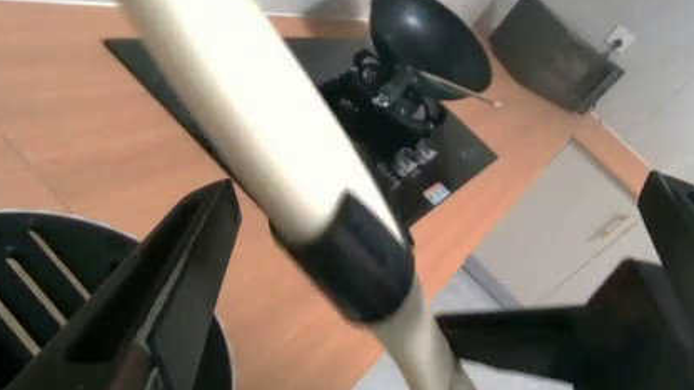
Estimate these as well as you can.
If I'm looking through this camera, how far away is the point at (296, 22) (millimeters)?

1030

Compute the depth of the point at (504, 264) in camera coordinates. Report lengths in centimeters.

185.2

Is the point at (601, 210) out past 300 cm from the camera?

nope

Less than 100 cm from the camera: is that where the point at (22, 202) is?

yep

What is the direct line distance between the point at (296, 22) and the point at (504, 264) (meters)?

1.186

